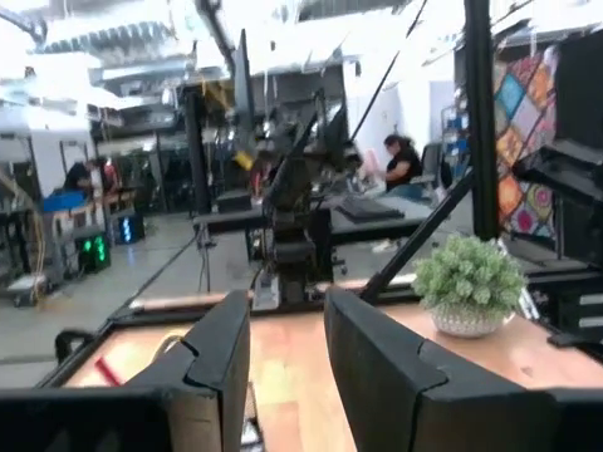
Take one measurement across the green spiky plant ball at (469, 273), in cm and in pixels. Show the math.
Physical span ≈ 11.2 cm
Edge pixels: (466, 312), (473, 237)
Apparent span = sqrt((473 - 466)^2 + (312 - 237)^2) = 75 px
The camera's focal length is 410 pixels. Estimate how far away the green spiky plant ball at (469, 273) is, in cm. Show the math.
Depth = focal length * physical span / apparent span = 410 * 11.2 / 75 = 61.2 cm
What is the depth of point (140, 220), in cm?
544.3
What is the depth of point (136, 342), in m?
0.738
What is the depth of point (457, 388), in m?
0.057
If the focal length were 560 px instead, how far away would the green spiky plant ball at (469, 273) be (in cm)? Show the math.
Depth = focal length * physical span / apparent span = 560 * 11.2 / 75 = 83.6 cm
